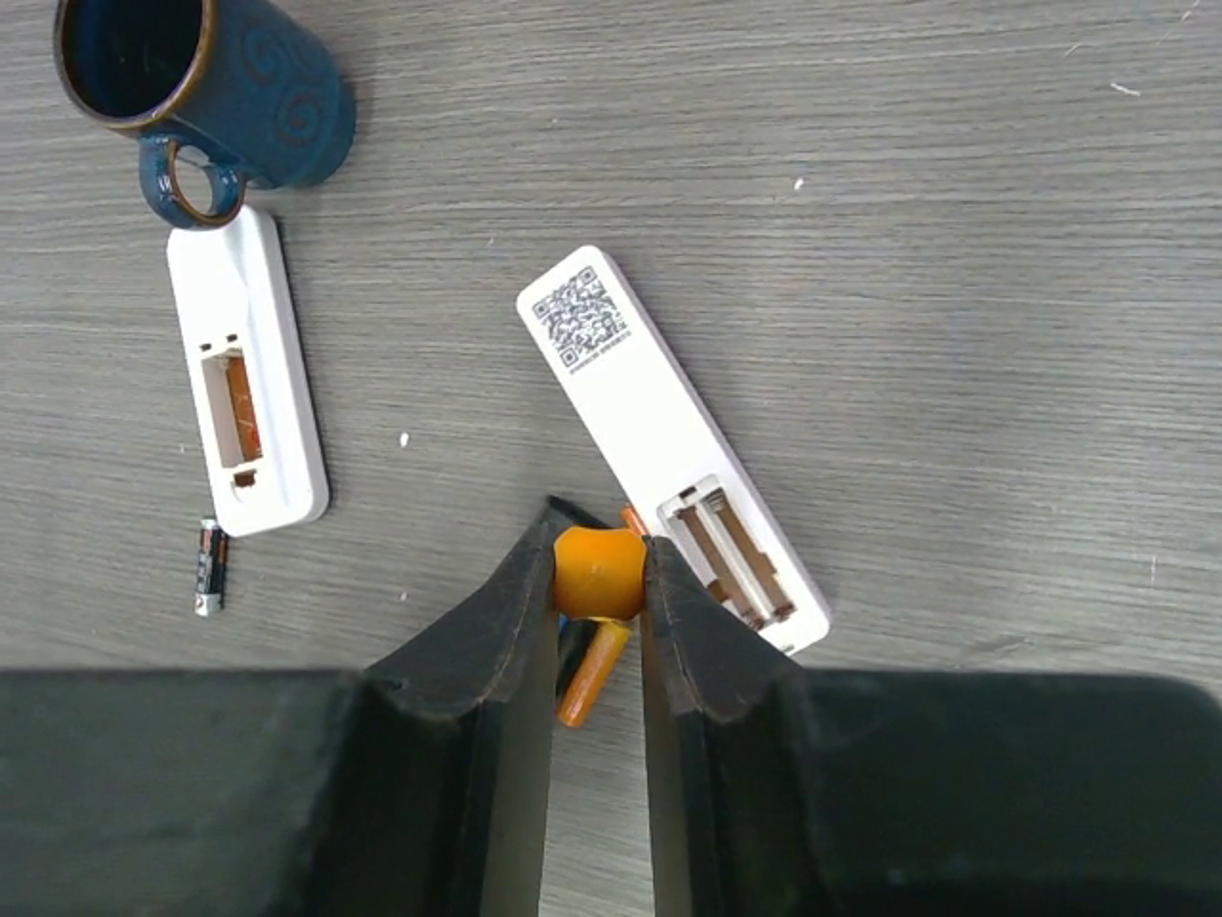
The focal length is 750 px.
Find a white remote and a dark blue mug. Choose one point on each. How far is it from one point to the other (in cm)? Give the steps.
White remote: at (669, 449), depth ≈ 24.2 cm
Dark blue mug: at (201, 79), depth ≈ 22.5 cm
Offset across the image ≈ 18.2 cm
Depth offset = 24.2 - 22.5 = 1.7 cm
Straight-line distance = √(offset across the image² + depth offset²) = √(18.2² + 1.7²) = 18.3 cm
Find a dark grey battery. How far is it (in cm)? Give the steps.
Position in the image: (212, 566)
Opposite edges: (208, 616), (215, 521)
Span in pixels = √((215 - 208)² + (616 - 521)²) = 95 px
Actual span ≈ 4.2 cm
Distance = focal length × actual span / span in pixels = 750 × 4.2 / 95 = 33.2 cm
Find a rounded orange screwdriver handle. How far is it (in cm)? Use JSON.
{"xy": [602, 570], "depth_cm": 12.7}
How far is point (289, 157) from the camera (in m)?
0.27
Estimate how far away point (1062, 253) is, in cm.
22.5
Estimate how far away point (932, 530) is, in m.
0.24
